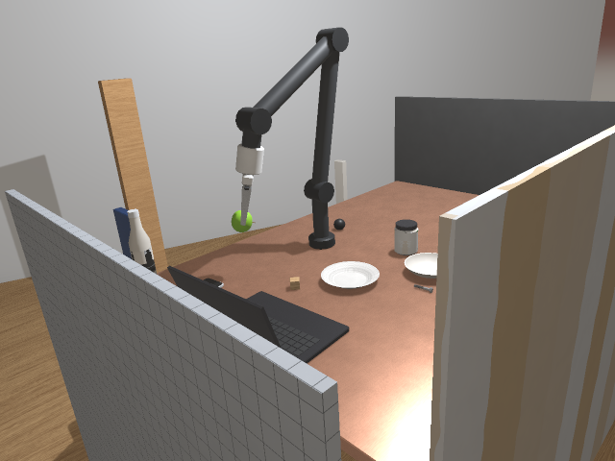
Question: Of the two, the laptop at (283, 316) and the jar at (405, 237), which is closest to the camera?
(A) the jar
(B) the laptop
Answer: B

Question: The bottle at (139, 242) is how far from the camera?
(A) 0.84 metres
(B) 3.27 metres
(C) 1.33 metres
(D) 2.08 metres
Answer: C

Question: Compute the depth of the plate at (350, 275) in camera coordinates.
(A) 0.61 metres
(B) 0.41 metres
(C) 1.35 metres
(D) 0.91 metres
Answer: C

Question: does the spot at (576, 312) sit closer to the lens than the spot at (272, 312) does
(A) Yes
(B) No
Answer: A

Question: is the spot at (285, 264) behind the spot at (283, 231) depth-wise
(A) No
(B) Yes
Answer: A

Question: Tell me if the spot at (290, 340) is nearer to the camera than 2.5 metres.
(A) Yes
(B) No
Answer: A

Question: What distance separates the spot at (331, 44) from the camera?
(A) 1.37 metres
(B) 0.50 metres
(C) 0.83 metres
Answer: A

